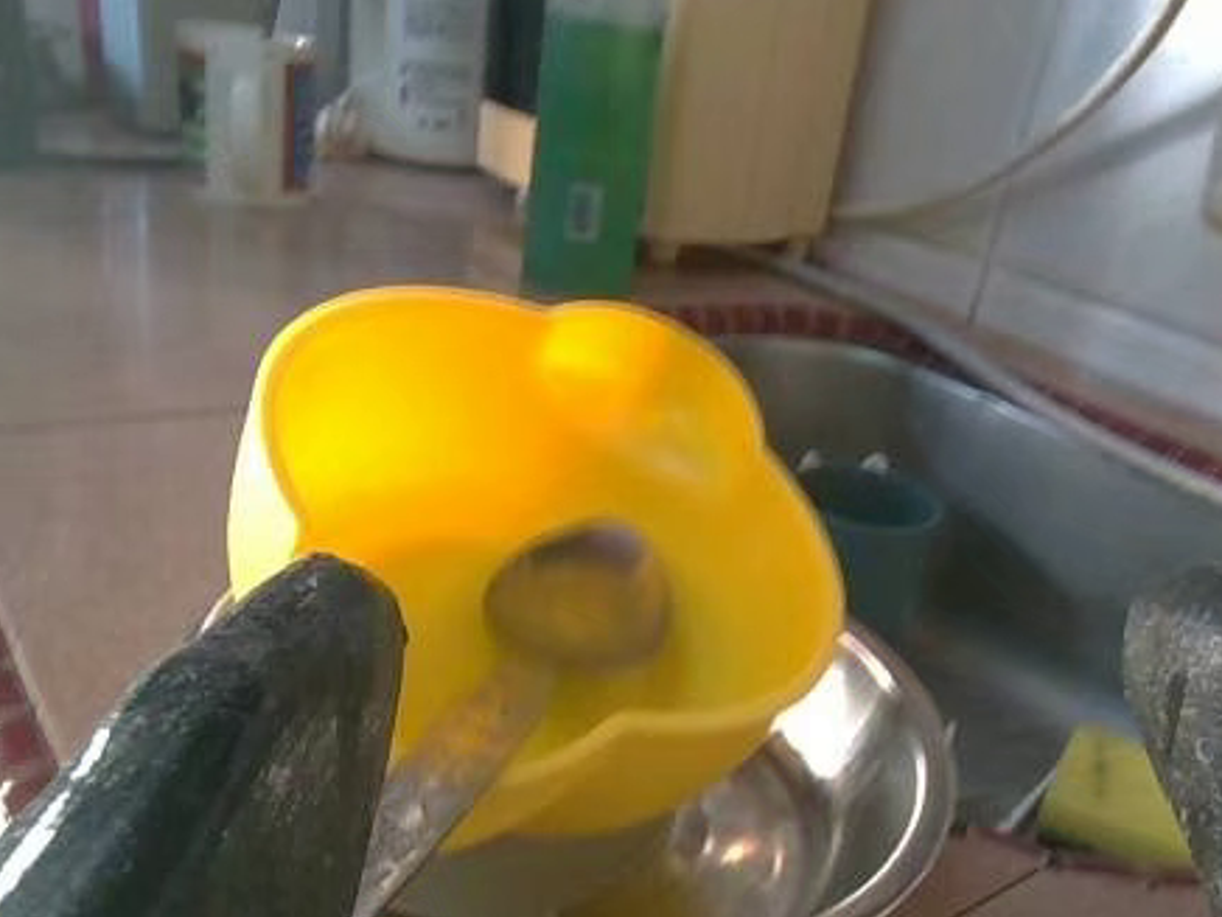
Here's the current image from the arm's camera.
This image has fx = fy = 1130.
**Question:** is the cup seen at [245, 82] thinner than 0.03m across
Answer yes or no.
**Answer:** No

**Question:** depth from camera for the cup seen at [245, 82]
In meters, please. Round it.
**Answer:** 0.64

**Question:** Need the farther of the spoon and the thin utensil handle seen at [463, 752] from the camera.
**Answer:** spoon

